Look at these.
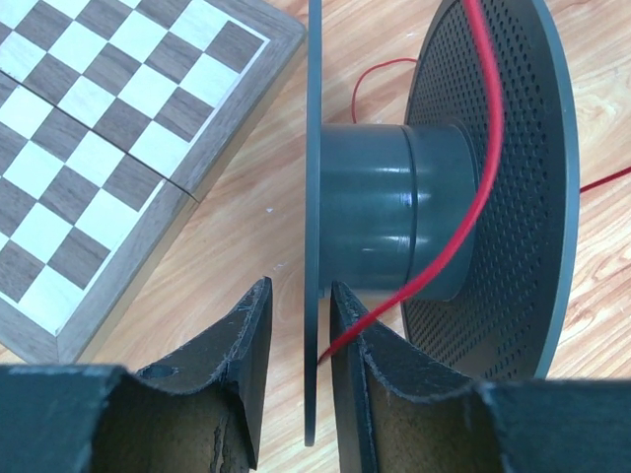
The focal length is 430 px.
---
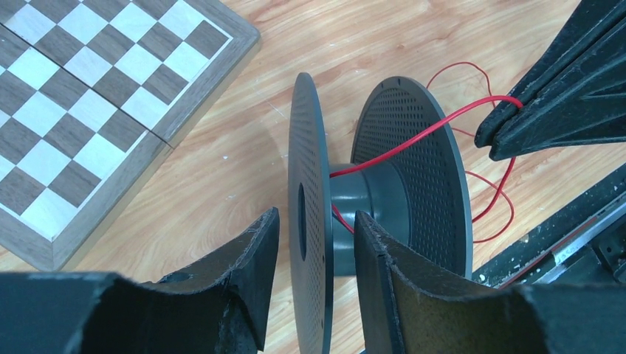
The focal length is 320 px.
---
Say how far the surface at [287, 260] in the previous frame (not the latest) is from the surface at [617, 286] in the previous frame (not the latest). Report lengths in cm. 23.0cm
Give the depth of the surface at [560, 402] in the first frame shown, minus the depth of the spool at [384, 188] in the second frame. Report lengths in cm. -15.7cm
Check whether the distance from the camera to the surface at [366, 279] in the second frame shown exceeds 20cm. no
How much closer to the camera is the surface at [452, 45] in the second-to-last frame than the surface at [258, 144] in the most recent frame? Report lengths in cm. 13.6cm
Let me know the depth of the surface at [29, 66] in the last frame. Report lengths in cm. 27.7cm
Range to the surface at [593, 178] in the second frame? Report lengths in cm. 39.2cm
